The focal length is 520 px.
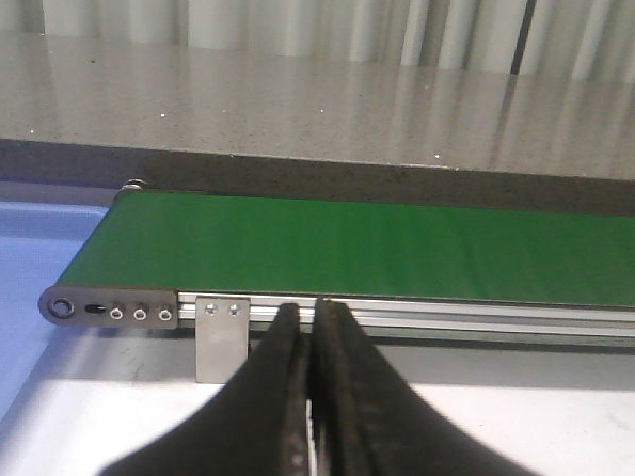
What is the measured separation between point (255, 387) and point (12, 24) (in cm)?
120.9

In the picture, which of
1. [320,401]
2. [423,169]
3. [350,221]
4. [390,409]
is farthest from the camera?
[423,169]

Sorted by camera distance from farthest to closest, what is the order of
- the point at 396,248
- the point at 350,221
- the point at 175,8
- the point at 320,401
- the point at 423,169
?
the point at 175,8
the point at 423,169
the point at 350,221
the point at 396,248
the point at 320,401

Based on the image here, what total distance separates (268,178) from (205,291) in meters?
0.20

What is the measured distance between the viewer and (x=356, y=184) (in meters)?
0.51

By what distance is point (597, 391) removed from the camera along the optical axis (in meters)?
0.39

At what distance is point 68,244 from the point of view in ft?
1.65

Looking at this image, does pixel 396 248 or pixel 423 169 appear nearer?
pixel 396 248

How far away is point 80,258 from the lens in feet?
1.16

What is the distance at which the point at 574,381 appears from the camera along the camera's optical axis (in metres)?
0.39

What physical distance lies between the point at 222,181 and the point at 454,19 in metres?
0.76

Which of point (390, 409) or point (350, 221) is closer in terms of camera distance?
point (390, 409)

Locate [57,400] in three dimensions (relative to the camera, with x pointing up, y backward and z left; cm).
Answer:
(-10.2, -33.4, 16.3)

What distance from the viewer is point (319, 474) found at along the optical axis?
0.306ft

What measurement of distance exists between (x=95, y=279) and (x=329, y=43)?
860 millimetres

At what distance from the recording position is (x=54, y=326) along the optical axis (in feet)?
1.15

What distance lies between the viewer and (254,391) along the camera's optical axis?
81 mm

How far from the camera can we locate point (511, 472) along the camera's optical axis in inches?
2.44

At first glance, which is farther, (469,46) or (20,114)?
(469,46)

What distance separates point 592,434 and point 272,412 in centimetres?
34.7

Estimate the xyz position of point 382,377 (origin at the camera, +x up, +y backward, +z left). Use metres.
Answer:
(-0.022, -0.086, -0.011)

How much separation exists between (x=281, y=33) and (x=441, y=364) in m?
0.84

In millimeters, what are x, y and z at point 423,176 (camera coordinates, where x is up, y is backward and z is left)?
(60, -514, -104)
